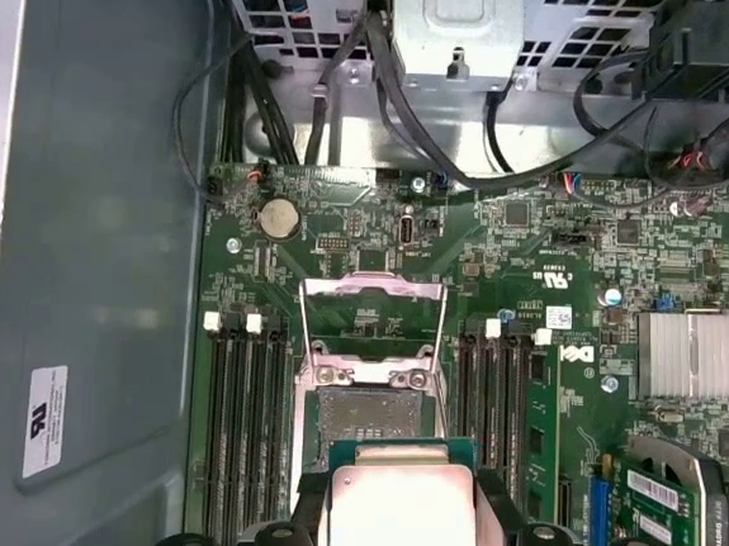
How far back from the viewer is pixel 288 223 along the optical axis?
25.7 cm

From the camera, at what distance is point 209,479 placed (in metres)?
0.247

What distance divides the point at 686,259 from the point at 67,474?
287 millimetres

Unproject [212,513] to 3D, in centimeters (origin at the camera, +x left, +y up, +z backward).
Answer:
(7.5, -11.9, -24.5)

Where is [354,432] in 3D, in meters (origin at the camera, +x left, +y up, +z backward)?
(0.005, -0.079, -0.246)

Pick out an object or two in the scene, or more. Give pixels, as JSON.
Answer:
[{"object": "cpu cover", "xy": [373, 284]}]

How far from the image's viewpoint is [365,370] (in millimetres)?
247

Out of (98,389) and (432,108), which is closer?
(98,389)

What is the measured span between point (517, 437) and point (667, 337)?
87 millimetres

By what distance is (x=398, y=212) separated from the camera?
10.33 inches

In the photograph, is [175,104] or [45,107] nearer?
[45,107]

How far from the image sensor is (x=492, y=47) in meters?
0.186

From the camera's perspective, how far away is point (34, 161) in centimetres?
13.2

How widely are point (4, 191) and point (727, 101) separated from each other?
0.874 ft

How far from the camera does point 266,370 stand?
252mm

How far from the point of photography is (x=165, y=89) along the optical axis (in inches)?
8.64

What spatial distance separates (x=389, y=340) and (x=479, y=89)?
0.409ft

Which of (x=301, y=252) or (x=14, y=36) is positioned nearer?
(x=14, y=36)
